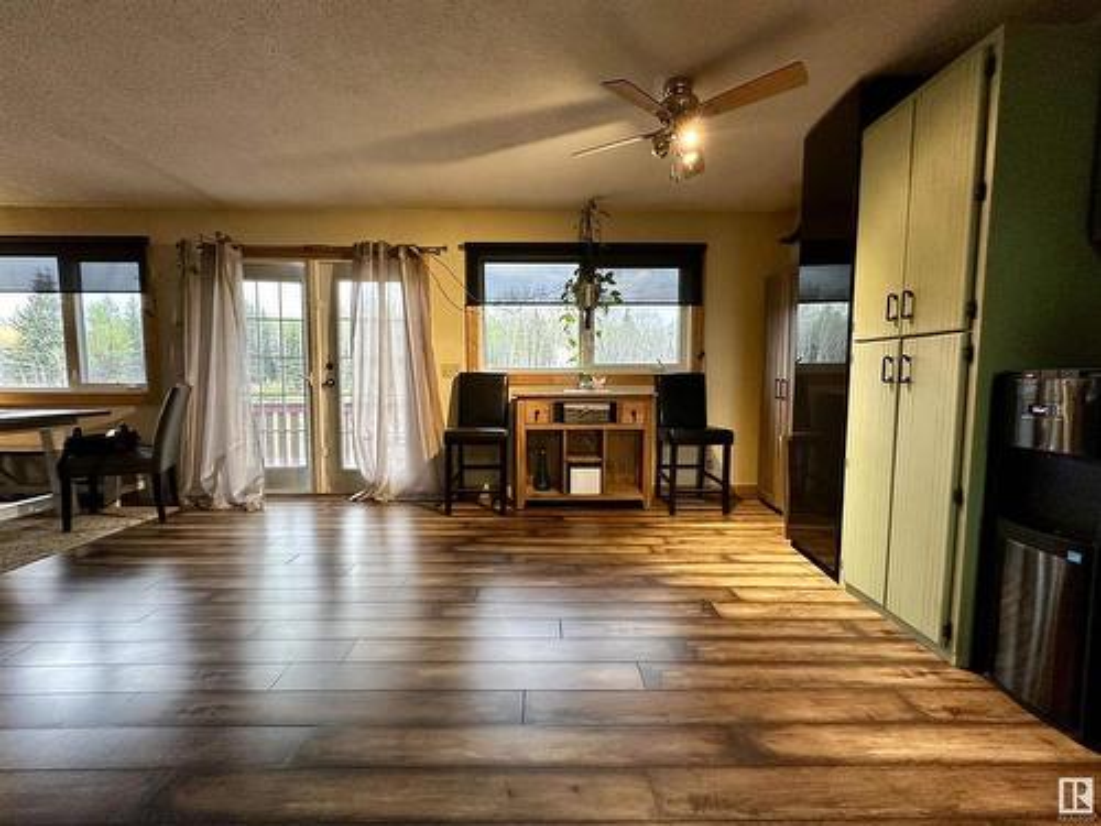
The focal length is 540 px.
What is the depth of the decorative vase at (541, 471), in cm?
409.8
